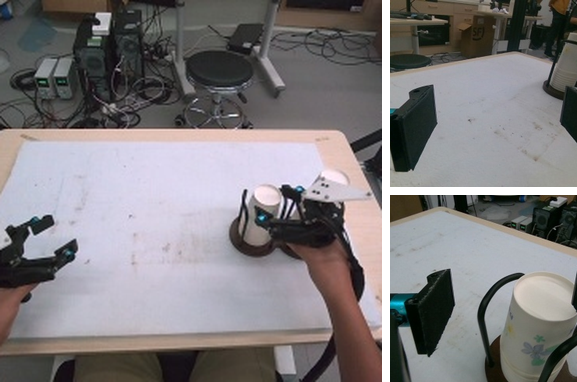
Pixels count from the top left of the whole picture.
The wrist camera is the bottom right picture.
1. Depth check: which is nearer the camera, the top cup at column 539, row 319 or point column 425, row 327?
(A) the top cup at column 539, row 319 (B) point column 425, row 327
(B)
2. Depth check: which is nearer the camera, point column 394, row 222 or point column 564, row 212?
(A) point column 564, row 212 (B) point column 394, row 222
(B)
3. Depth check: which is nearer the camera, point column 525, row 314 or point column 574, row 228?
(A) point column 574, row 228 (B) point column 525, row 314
(B)
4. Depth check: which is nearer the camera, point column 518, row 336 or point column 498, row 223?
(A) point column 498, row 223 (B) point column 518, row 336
(B)
